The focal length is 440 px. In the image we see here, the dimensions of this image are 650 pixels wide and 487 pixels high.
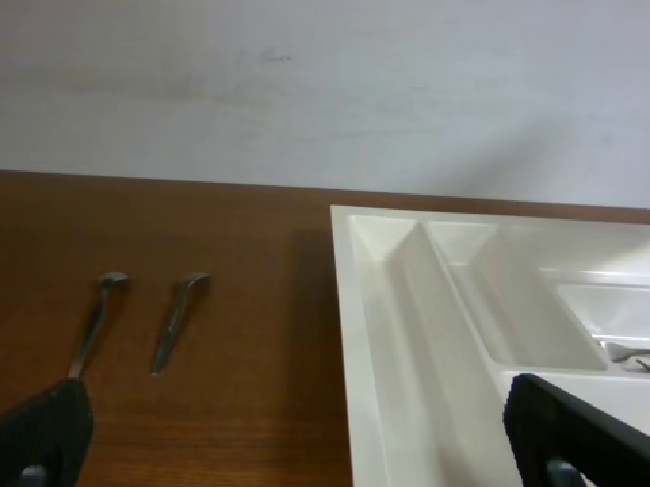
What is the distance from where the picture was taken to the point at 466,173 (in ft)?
2.069

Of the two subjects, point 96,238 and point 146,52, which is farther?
point 146,52

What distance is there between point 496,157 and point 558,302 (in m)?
0.319

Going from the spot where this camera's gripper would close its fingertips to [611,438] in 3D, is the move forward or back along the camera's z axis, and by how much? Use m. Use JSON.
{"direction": "back", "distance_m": 0.027}

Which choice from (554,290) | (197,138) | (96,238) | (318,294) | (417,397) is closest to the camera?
(417,397)

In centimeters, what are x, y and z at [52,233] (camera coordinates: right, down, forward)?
(-29.9, -1.1, 46.4)

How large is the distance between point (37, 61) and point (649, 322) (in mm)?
718

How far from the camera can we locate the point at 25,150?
57.9 cm

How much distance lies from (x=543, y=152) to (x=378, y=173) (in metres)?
0.229

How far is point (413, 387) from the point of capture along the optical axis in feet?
1.107

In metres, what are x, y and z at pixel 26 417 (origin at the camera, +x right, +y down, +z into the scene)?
(-0.051, 0.030, 0.072)

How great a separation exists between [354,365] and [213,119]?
1.388 feet

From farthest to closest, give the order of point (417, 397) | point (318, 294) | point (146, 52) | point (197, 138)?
point (197, 138) → point (146, 52) → point (318, 294) → point (417, 397)

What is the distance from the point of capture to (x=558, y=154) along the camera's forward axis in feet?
2.046

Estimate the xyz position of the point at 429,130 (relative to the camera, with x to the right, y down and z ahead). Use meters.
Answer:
(0.140, -0.152, 0.600)

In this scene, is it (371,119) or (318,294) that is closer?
(318,294)

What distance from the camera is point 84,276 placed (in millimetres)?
403

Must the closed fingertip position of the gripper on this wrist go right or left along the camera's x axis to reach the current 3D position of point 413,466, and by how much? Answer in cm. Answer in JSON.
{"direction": "right", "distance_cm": 6.2}

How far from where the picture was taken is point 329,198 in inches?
23.75

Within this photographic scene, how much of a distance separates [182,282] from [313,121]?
0.291 metres

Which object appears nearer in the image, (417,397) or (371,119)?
(417,397)

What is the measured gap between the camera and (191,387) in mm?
306

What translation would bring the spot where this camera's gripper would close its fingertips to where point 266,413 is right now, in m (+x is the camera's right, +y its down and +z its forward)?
(-0.034, 0.081, 0.200)

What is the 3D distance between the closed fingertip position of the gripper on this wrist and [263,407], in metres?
0.221

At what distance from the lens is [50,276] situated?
39.8 cm

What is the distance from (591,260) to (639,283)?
0.180 feet

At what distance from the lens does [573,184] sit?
2.119 ft
